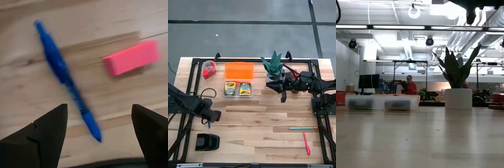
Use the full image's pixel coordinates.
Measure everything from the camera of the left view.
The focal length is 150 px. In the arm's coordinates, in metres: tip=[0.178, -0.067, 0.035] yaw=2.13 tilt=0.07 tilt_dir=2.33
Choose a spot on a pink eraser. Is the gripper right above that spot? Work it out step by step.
Pink eraser: pixel (130, 57)
Spot straight below the gripper: (94, 83)
Gap right in the image ≈ 0.037 m
Gap up in the image ≈ 0.030 m
Image right, in the arm's axes = (cos(yaw), sin(yaw)) = (cos(2.13), sin(2.13)) = (-0.531, 0.848)
Image up, in the arm's axes = (-sin(yaw), cos(yaw)) = (-0.848, -0.531)
Move = gap right × image right + gap up × image up = 0.037 × (-0.531, 0.848) + 0.030 × (-0.848, -0.531) = (-0.045, 0.015) m
New position = tip + move = (0.178, -0.067) + (-0.045, 0.015) = (0.133, -0.052) m
Length of the move = √((-0.045)² + 0.015²) = 0.047 m
Lined up (within 0.02 m)? 0.047 ≥ 0.02, so no
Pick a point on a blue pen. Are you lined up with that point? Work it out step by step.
Blue pen: pixel (63, 76)
Spot straight below the gripper: (94, 83)
Gap right in the image ≈ -0.034 m
Gap up in the image ≈ 0.010 m
Image right, in the arm's axes = (cos(yaw), sin(yaw)) = (cos(2.13), sin(2.13)) = (-0.531, 0.848)
Image up, in the arm's axes = (-sin(yaw), cos(yaw)) = (-0.848, -0.531)
Move = gap right × image right + gap up × image up = -0.034 × (-0.531, 0.848) + 0.010 × (-0.848, -0.531) = (0.010, -0.034) m
New position = tip + move = (0.178, -0.067) + (0.010, -0.034) = (0.188, -0.101) m
Length of the move = √(0.010² + (-0.034)²) = 0.035 m
Lined up (within 0.02 m)? 0.035 ≥ 0.02, so no
